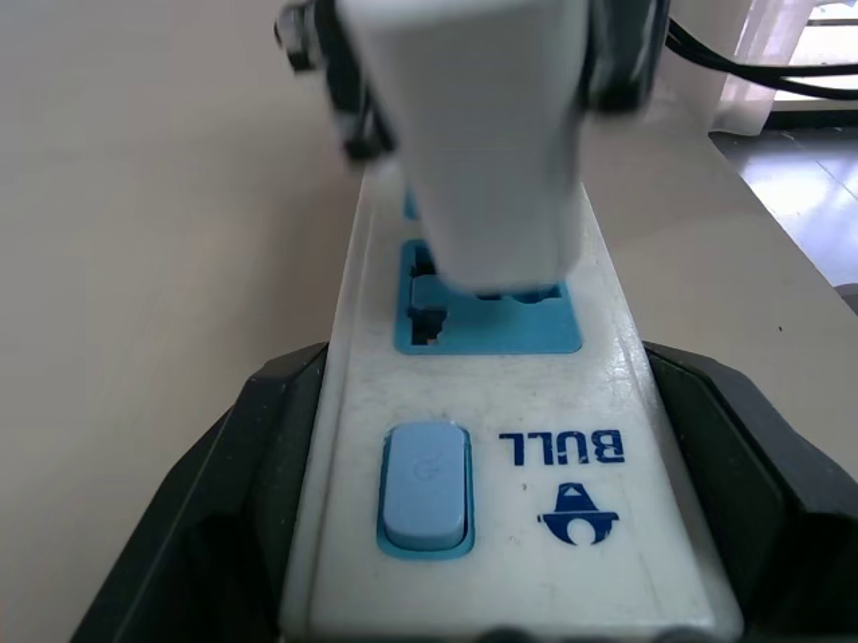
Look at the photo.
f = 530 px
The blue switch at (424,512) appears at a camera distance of 69 mm.
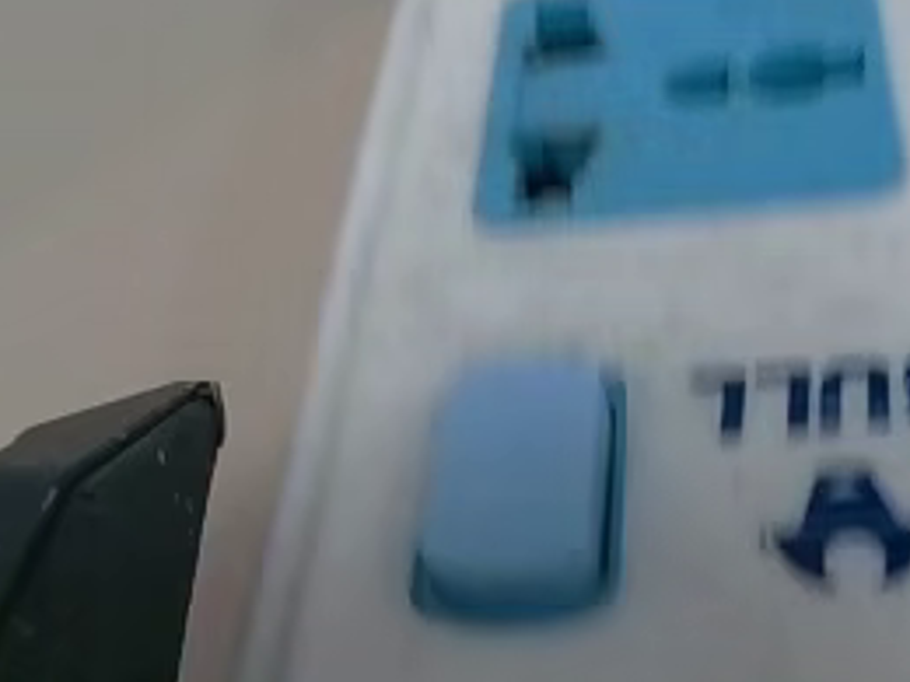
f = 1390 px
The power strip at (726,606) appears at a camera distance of 76 mm.
